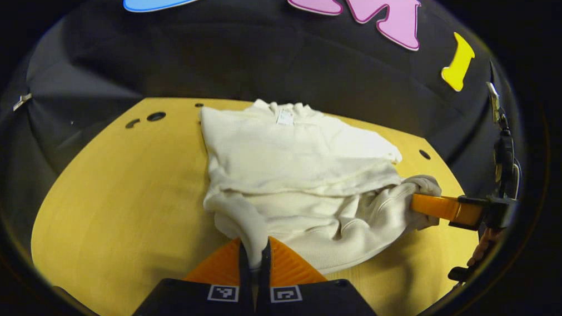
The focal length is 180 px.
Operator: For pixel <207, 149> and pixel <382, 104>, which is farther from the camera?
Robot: Pixel <382, 104>
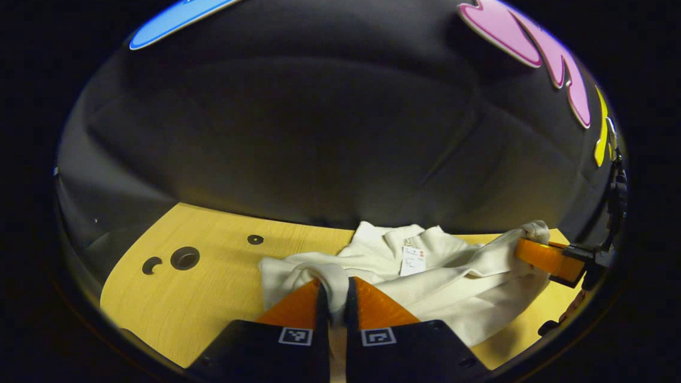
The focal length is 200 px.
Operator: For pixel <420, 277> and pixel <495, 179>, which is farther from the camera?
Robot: Pixel <495, 179>
